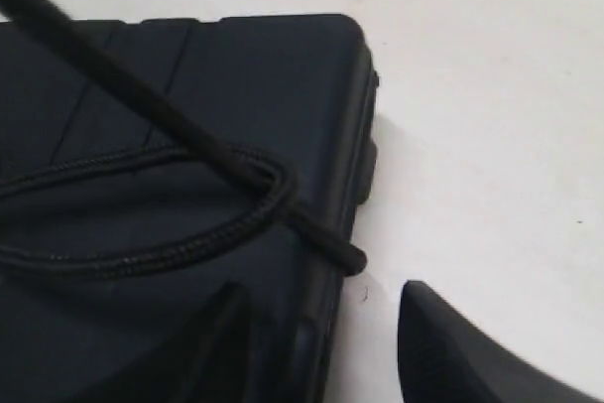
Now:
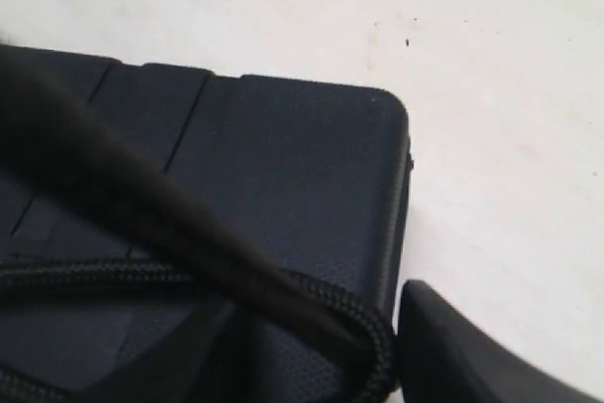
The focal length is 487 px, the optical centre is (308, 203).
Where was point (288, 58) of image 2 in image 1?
hidden
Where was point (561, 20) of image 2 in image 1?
out of view
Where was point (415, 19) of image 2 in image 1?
out of view
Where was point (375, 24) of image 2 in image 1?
out of view
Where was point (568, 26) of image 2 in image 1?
out of view
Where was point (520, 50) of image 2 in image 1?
out of view
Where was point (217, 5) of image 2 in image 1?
out of view
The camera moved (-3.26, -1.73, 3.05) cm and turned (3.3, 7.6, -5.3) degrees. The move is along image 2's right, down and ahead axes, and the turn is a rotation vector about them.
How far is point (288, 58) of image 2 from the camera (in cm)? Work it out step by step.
In image 1: hidden, so can't triangulate
Depth ≈ 27.0 cm
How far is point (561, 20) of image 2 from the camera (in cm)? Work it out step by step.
In image 1: out of view, so can't triangulate
Depth ≈ 27.0 cm
